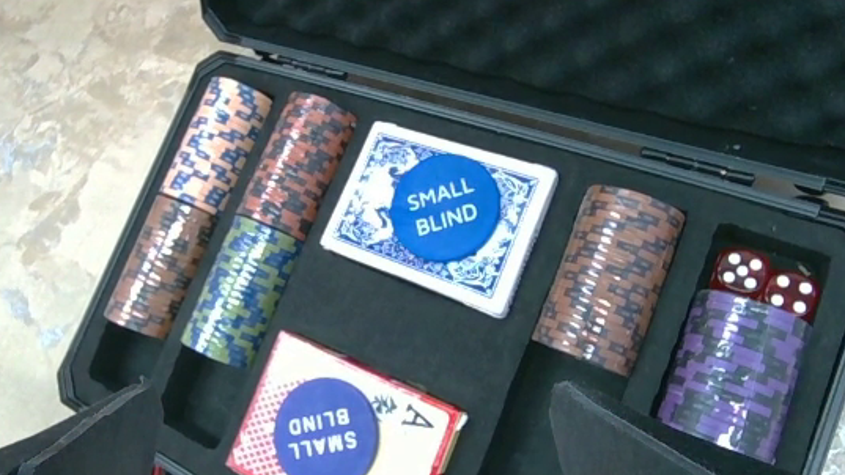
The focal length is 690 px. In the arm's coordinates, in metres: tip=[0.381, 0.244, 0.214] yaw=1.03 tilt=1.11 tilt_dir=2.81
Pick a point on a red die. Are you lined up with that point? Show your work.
Red die: at (740, 274)
Spot straight below the gripper: (495, 422)
Gap right in the image ≈ 0.098 m
Gap up in the image ≈ 0.053 m
Image right, in the arm's axes = (cos(yaw), sin(yaw)) = (cos(1.03), sin(1.03)) = (0.515, 0.857)
Image up, in the arm's axes = (-sin(yaw), cos(yaw)) = (-0.857, 0.515)
Move = gap right × image right + gap up × image up = 0.098 × (0.515, 0.857) + 0.053 × (-0.857, 0.515) = (0.005, 0.111) m
Target = tip + move = (0.381, 0.244) + (0.005, 0.111) = (0.386, 0.355) m
Distance to move = √(0.005² + 0.111²) = 0.111 m
Lined up (within 0.02 m)? 0.111 ≥ 0.02, so no
